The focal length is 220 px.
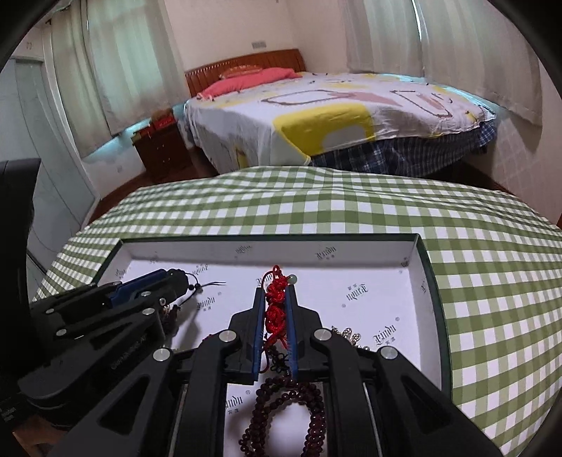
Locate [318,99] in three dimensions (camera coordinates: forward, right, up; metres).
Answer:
(0.441, 0.110, 0.352)

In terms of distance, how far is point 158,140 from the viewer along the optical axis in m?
1.606

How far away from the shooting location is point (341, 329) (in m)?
0.141

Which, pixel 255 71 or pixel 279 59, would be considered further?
pixel 279 59

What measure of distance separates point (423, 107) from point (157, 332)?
0.849 m

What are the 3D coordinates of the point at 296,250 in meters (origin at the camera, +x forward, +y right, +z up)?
(0.179, 0.019, -0.007)

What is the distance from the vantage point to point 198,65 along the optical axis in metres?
1.568

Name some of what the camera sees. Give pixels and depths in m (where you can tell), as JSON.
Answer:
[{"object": "red knotted cord", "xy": [274, 311]}, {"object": "white-lined box", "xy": [316, 246], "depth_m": 0.172}]

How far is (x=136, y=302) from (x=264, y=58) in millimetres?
2676

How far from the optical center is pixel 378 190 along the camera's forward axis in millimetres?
270

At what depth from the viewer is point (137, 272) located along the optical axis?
0.228 m

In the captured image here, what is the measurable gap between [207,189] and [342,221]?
226 mm

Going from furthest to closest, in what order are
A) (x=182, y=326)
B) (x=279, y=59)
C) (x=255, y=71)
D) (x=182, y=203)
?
1. (x=279, y=59)
2. (x=255, y=71)
3. (x=182, y=203)
4. (x=182, y=326)

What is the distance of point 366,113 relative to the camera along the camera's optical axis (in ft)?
1.165

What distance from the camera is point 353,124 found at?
14.16 inches

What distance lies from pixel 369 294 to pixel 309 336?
0.098 m

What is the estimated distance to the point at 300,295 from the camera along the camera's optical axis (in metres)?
0.168

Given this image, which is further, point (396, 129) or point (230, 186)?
point (396, 129)
